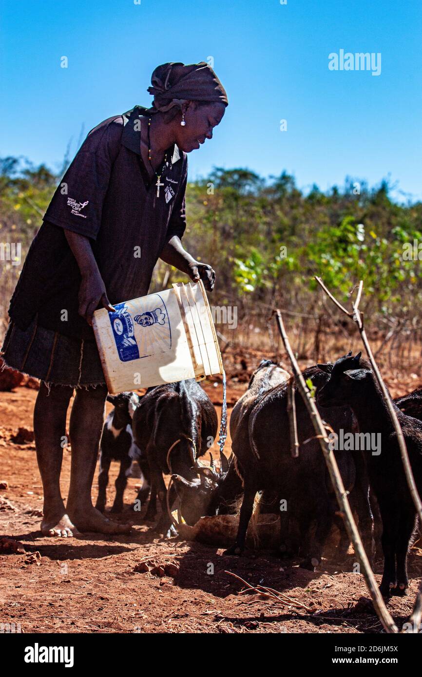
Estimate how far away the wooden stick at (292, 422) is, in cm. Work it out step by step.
Edges: (289, 379), (295, 458)
Actual size ~ 27.9 cm
Apparent size = sqrt((295 - 289)**2 + (458 - 379)**2) = 79 px
Focal length ~ 690 px
Distance from the camera = focal length * actual size / apparent size = 690 * 27.9 / 79 = 243.7 cm
